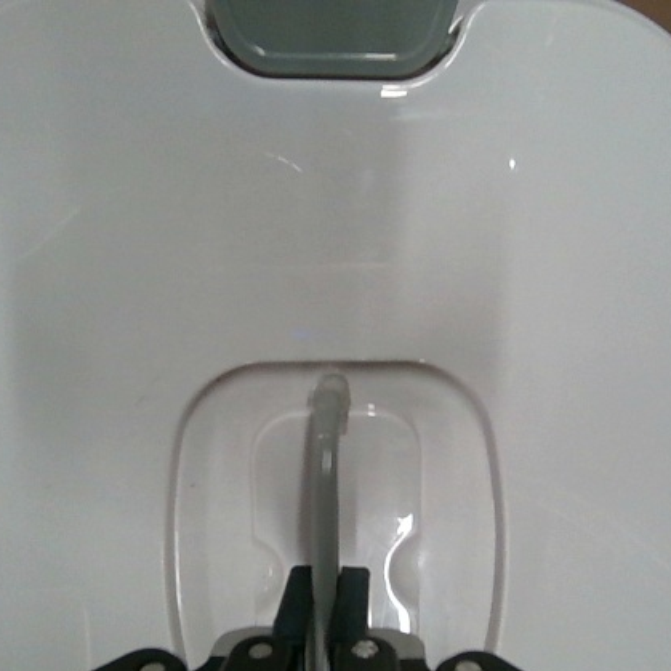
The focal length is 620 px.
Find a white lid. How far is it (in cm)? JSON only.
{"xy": [90, 322], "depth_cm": 16.7}
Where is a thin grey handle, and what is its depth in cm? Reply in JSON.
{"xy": [325, 482], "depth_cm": 16.4}
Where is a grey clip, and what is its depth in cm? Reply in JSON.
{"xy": [329, 34], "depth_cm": 15.1}
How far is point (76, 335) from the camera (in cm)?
16.8
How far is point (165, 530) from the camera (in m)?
0.178
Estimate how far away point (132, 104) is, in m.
0.157
